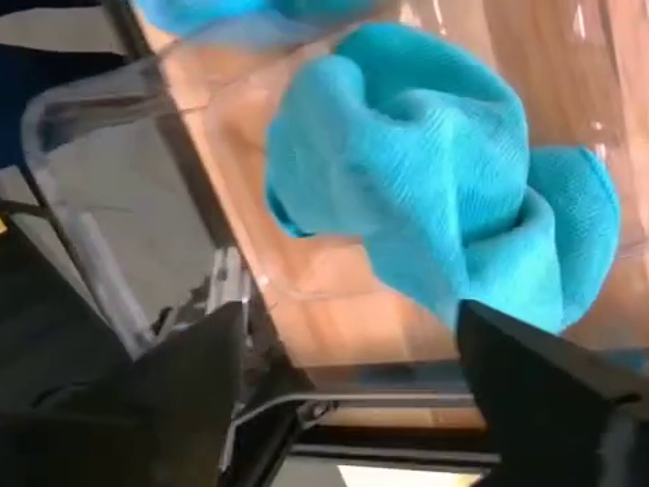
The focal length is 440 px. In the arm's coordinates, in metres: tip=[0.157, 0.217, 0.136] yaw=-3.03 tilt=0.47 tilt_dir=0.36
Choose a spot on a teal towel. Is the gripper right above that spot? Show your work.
Teal towel: pixel (510, 248)
Where the gripper would land: (460, 165)
Gap right in the picture ≈ 0.031 m
Gap up in the picture ≈ 0.002 m
Picture right, in the arm's axes = (cos(yaw), sin(yaw)) = (cos(-3.03), sin(-3.03)) = (-0.994, -0.111)
Picture up, in the arm's axes = (-sin(yaw), cos(yaw)) = (0.111, -0.994)
Move = gap right × picture right + gap up × picture up = 0.031 × (-0.994, -0.111) + 0.002 × (0.111, -0.994) = (-0.031, -0.005) m
Goal = tip + move = (0.157, 0.217) + (-0.031, -0.005) = (0.126, 0.212) m
Length of the move = √((-0.031)² + (-0.005)²) = 0.031 m
Lined up (within 0.02 m)? 0.031 ≥ 0.02, so no
